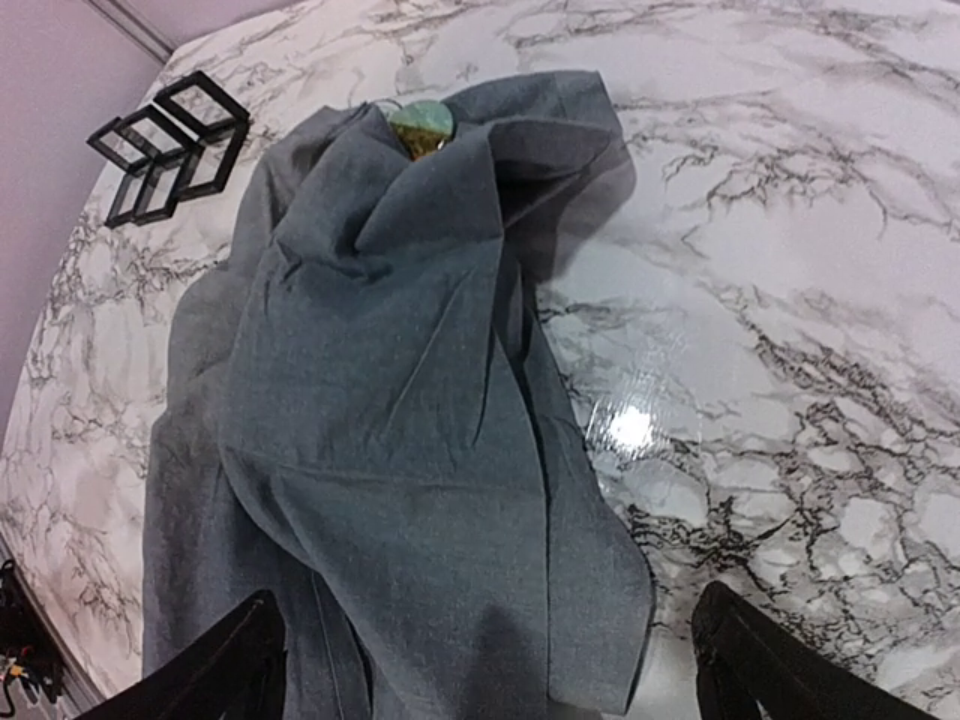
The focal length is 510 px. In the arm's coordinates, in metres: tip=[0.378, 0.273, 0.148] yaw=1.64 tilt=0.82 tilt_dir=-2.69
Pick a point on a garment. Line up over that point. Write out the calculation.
Garment: at (368, 456)
Spot straight below the gripper: (589, 566)
Offset right in the image ≈ -0.077 m
Offset up in the image ≈ 0.045 m
Image right, in the arm's axes = (cos(yaw), sin(yaw)) = (cos(1.64), sin(1.64)) = (-0.069, 0.998)
Image up, in the arm's axes = (-sin(yaw), cos(yaw)) = (-0.998, -0.069)
Move = offset right * image right + offset up * image up = -0.077 * (-0.069, 0.998) + 0.045 * (-0.998, -0.069) = (-0.040, -0.080) m
New position = tip + move = (0.378, 0.273) + (-0.040, -0.080) = (0.338, 0.193) m
Length of the move = sqrt((-0.040)^2 + (-0.080)^2) = 0.089 m
Lined up before moving (within 0.02 m)? 0.089 >= 0.02, so no
